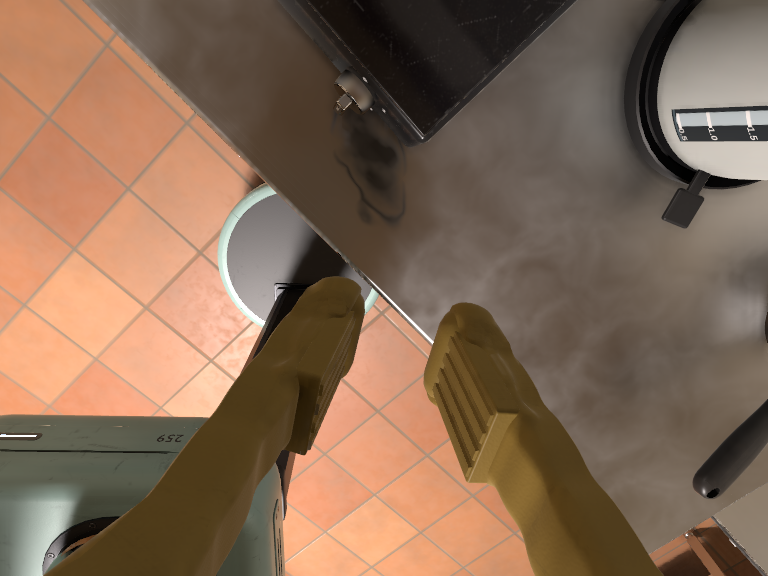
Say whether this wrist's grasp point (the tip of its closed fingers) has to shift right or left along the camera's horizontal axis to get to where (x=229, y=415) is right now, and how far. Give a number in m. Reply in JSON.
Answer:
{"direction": "left", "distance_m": 0.030}

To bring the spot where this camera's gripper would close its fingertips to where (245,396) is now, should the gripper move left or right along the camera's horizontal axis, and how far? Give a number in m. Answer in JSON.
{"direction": "left", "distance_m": 0.028}

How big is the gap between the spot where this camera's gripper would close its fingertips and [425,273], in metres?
0.34

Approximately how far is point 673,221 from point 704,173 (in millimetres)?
45

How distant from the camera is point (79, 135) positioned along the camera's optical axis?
1.26 meters

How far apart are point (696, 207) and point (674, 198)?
2.1cm

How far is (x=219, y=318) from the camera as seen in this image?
57.39 inches

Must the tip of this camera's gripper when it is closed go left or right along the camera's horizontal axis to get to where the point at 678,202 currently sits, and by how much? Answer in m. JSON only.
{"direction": "right", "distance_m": 0.250}

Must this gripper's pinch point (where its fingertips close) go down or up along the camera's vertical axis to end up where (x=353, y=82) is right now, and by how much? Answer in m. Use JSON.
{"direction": "up", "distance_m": 0.169}

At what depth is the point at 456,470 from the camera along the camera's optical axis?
5.536ft

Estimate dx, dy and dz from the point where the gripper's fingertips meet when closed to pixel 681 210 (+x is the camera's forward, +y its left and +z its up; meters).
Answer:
(0.280, -0.254, 0.081)

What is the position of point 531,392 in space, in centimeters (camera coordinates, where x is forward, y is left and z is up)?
(10.9, -3.4, -2.4)

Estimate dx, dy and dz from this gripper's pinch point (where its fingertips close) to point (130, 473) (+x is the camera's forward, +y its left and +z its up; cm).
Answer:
(18.1, 17.0, -10.8)

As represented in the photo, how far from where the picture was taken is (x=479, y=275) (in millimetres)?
475

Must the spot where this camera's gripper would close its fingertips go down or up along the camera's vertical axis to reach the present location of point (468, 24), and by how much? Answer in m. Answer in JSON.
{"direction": "up", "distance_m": 0.199}

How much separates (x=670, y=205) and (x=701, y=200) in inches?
1.01

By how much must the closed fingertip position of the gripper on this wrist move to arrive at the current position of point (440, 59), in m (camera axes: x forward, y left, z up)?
(0.211, -0.038, 0.178)

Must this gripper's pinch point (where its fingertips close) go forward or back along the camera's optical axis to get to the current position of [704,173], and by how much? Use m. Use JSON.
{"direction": "forward", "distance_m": 0.270}

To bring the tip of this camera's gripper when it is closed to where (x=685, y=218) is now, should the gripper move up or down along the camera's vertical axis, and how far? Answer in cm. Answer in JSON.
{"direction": "up", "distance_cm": 7.4}

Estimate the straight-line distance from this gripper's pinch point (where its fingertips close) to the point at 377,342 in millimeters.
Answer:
1375
